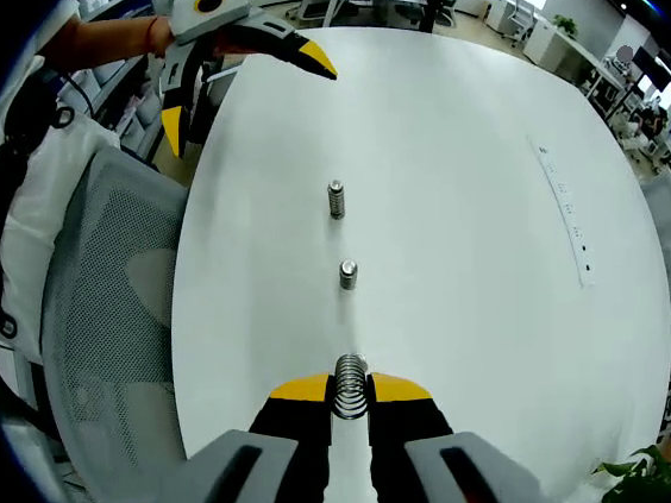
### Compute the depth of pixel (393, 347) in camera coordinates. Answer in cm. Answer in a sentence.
Its depth is about 23.3 cm.

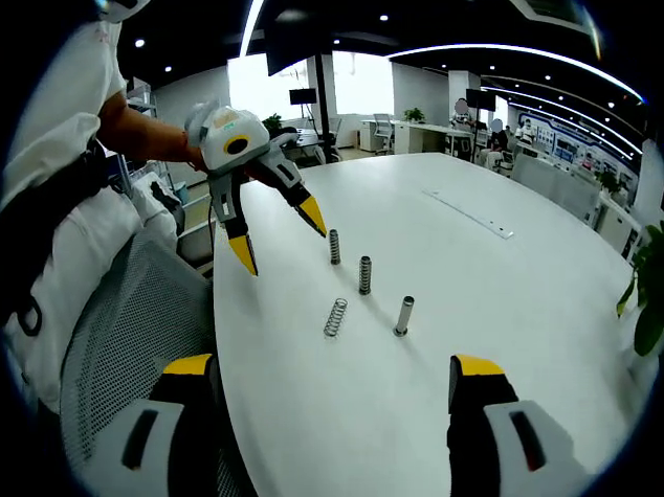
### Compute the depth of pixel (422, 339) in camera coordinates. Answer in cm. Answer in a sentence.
Its depth is about 23.0 cm.

